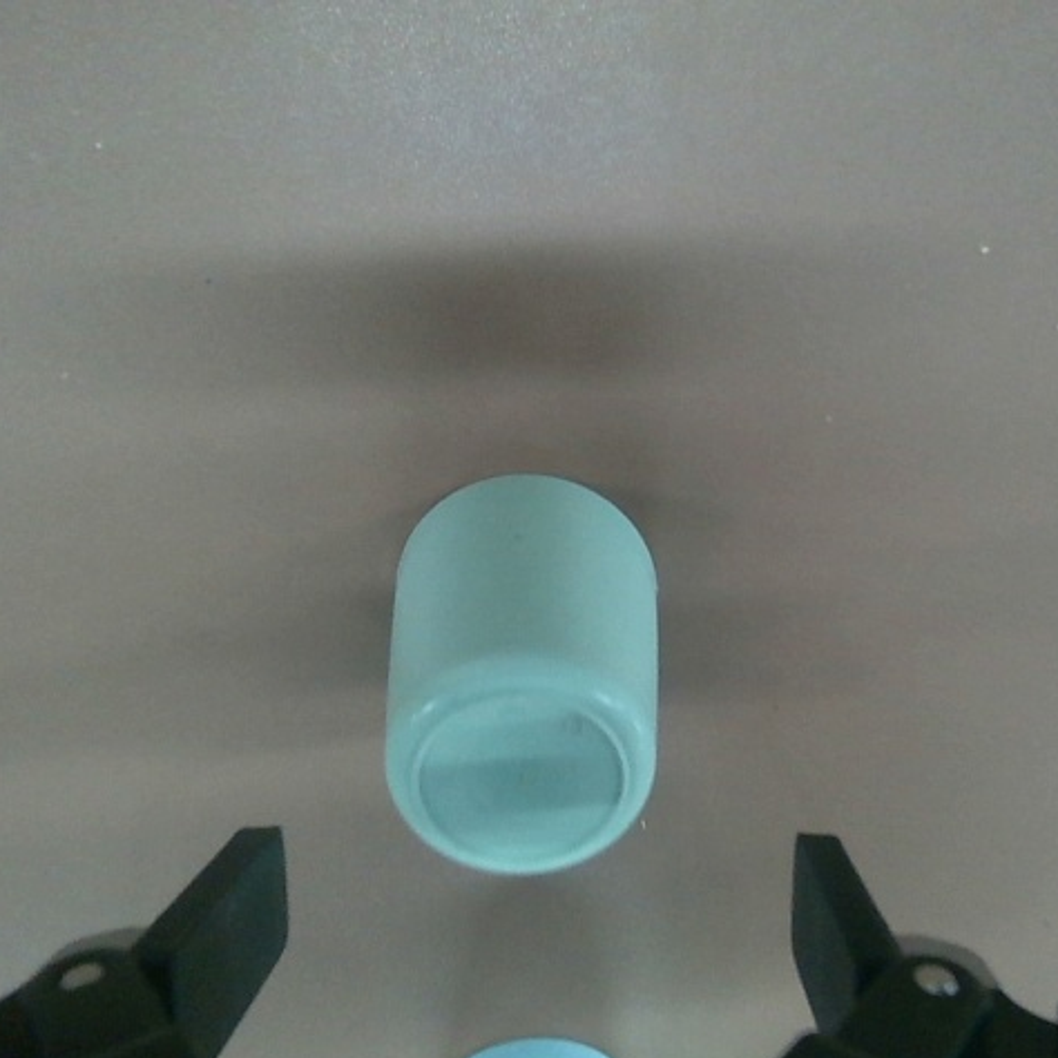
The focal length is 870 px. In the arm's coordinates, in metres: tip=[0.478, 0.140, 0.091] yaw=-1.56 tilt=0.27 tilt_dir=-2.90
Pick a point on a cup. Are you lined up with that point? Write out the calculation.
Cup: at (527, 672)
Spot straight below the gripper: (547, 795)
Error right in the image ≈ -0.003 m
Error up in the image ≈ 0.029 m
Image right, in the arm's axes = (cos(yaw), sin(yaw)) = (cos(-1.56), sin(-1.56)) = (0.011, -1.000)
Image up, in the arm's axes = (-sin(yaw), cos(yaw)) = (1.000, 0.011)
Move = error right × image right + error up × image up = -0.003 × (0.011, -1.000) + 0.029 × (1.000, 0.011) = (0.029, 0.003) m
Target = tip + move = (0.478, 0.140) + (0.029, 0.003) = (0.507, 0.143) m
Length of the move = √(0.029² + 0.003²) = 0.029 m
Lined up (within 0.02 m)? 0.029 ≥ 0.02, so no
